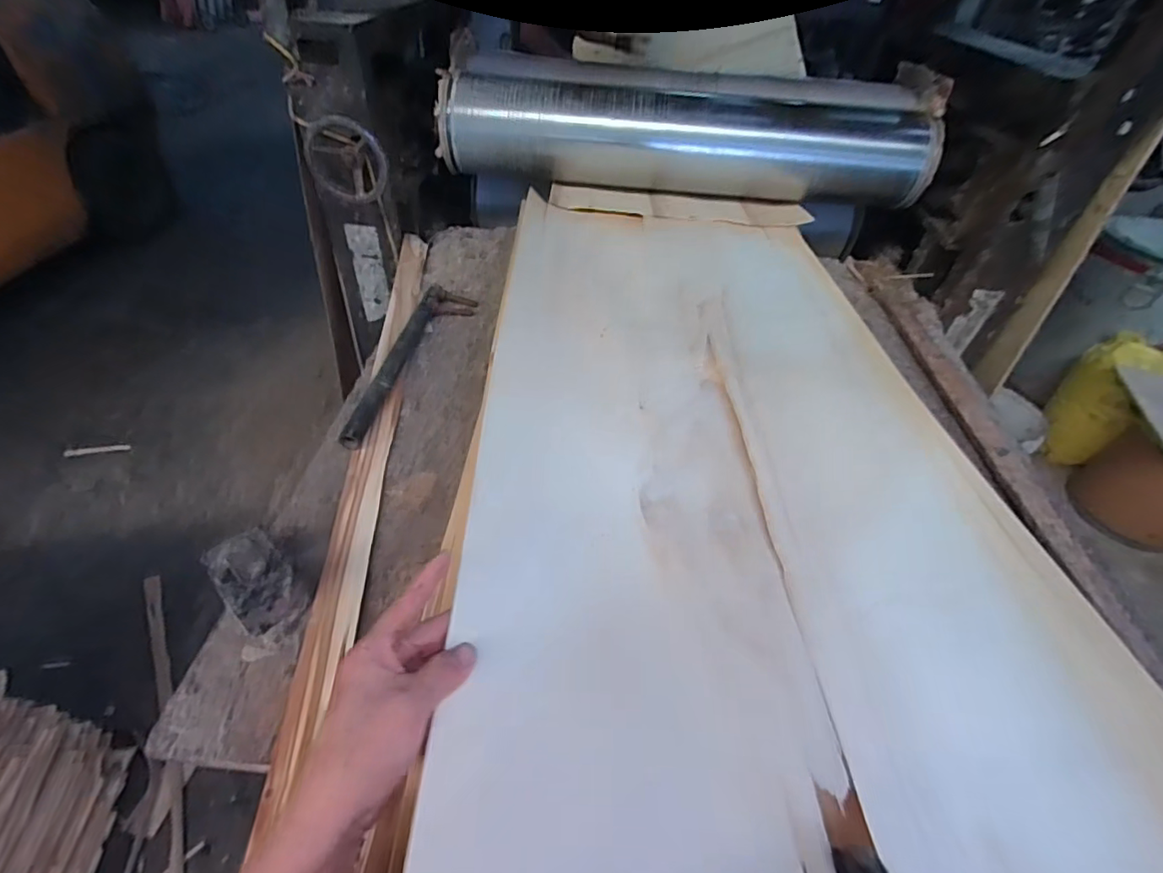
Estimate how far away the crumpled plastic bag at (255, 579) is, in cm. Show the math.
Edges: (231, 537), (287, 636)
Physical size ≈ 13.6 cm
Apparent size = √((287 - 231)² + (636 - 537)²) = 114 px
Focal length ≈ 530 px
Depth = focal length × physical size / apparent size = 530 × 13.6 / 114 = 63.2 cm
